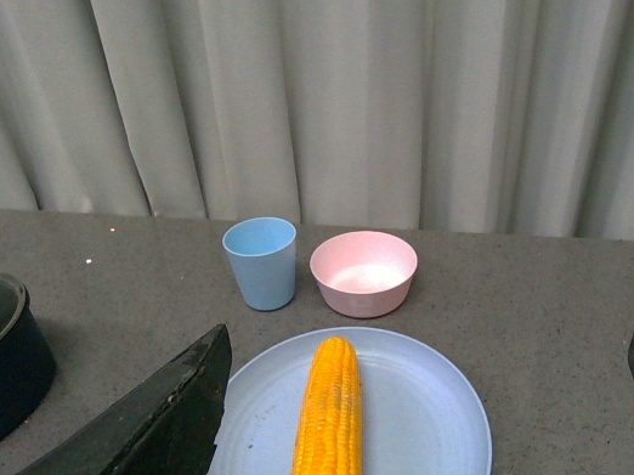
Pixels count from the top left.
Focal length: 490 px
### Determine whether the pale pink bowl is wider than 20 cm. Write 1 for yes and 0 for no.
0

